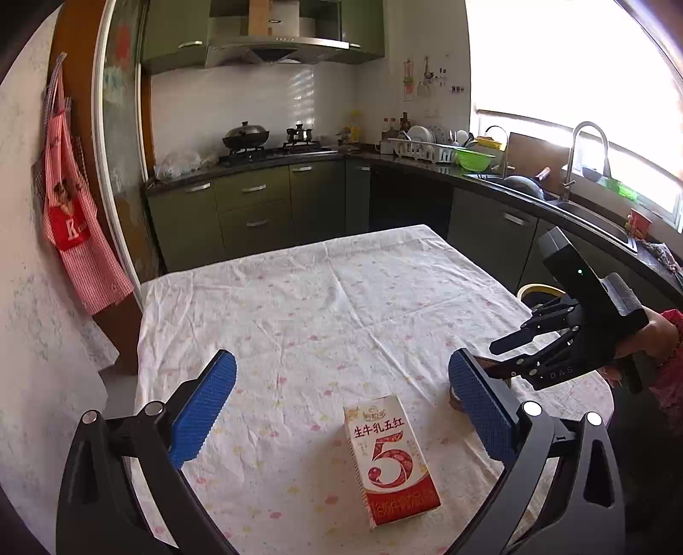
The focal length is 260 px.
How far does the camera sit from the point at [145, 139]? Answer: 48.8 in
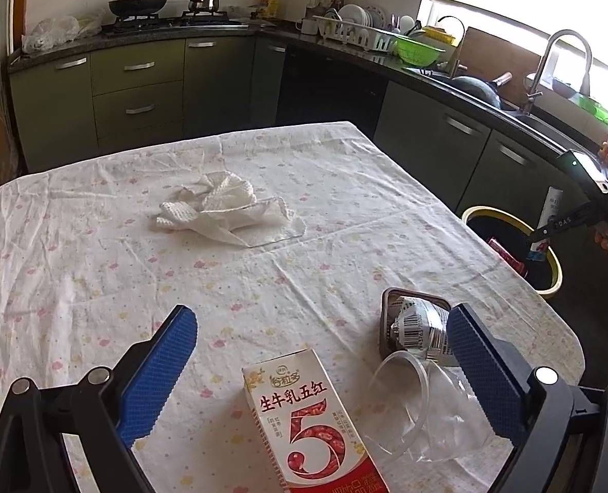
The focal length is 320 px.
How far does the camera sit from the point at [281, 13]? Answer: 67.1 in
